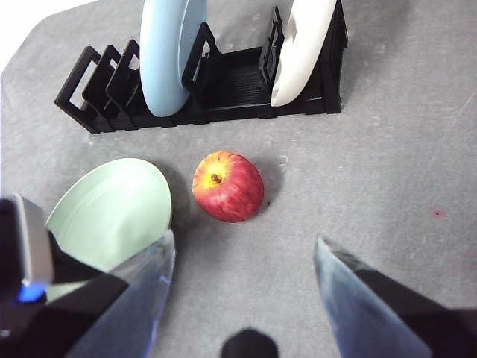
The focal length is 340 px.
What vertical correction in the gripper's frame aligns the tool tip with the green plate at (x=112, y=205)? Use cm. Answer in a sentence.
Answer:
The gripper's vertical error to the green plate at (x=112, y=205), expressed in its own frame, is 12.6 centimetres down.
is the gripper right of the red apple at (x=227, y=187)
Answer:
yes
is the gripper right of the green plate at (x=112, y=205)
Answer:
yes
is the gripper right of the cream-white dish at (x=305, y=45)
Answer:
no
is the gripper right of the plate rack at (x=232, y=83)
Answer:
yes
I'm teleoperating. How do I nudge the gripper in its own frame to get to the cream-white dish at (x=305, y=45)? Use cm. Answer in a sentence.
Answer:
In gripper coordinates, the offset from the fingertips to the cream-white dish at (x=305, y=45) is 5.2 centimetres to the right, 7.4 centimetres up and 19.1 centimetres forward.
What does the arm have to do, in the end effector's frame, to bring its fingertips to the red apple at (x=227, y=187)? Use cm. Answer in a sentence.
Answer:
The hand-frame displacement from the fingertips to the red apple at (x=227, y=187) is 1.5 centimetres to the left, 5.1 centimetres down and 17.9 centimetres forward.
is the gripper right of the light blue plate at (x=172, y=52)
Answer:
yes
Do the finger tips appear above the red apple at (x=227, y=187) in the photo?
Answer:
No.
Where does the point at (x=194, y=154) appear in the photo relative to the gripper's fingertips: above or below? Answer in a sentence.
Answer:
The point at (x=194, y=154) appears above the gripper's fingertips in the photo.
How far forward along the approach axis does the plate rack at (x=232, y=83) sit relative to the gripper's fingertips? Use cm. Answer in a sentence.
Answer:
The remaining forward travel before the fingers are even with the plate rack at (x=232, y=83) is 37.3 centimetres.
